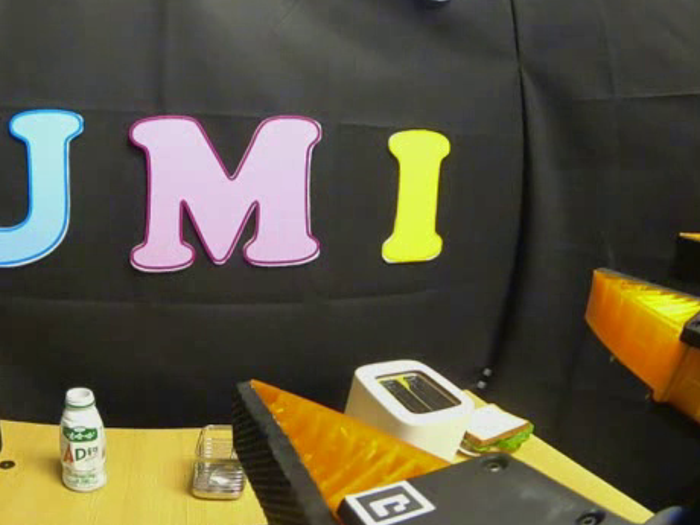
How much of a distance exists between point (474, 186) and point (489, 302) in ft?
1.027

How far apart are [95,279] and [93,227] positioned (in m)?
0.110

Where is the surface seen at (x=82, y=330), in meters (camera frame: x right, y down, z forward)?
(-0.474, 0.161, 0.799)

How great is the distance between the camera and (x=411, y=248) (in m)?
1.041

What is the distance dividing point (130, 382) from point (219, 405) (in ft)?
0.648

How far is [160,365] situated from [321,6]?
0.889 m

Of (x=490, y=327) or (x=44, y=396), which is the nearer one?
(x=44, y=396)

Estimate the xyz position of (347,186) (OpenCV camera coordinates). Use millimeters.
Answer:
(-3, -168, 972)

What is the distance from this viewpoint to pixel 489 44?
1.095m

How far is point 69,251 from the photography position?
75.5 cm

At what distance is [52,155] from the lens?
70.4 centimetres

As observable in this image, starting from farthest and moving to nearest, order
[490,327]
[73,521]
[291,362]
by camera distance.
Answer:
[490,327] → [291,362] → [73,521]

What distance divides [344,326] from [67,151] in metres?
0.670

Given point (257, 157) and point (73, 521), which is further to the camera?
point (257, 157)

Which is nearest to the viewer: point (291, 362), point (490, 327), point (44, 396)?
point (44, 396)

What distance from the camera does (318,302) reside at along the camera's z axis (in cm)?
98.7

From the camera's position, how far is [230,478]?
2.084 feet

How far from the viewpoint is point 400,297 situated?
1.053 meters

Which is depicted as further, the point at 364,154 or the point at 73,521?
the point at 364,154

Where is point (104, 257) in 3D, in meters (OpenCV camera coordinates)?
(-0.433, -0.001, 0.789)

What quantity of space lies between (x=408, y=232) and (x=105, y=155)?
631 millimetres

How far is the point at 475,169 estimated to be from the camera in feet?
3.621

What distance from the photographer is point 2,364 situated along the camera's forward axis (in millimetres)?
734
